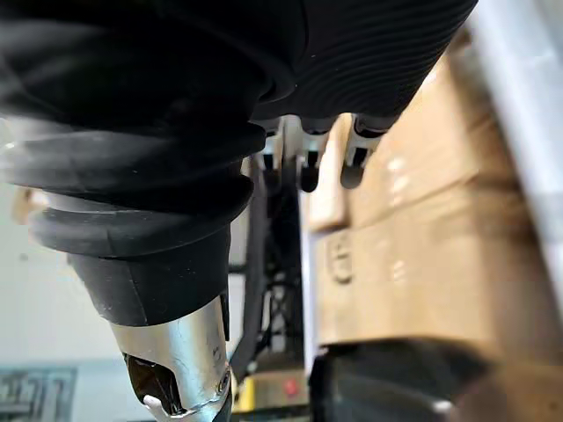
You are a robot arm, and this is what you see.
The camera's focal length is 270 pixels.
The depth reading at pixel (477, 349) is 14.6 cm.
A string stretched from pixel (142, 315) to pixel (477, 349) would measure 17.0 cm.
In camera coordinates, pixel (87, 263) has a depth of 6.6 cm.
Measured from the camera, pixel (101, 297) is 7.4 cm away.
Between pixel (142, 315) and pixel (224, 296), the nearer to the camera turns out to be pixel (142, 315).
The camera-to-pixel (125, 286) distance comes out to 7.1 cm.
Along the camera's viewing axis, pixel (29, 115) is 4.7 cm out.
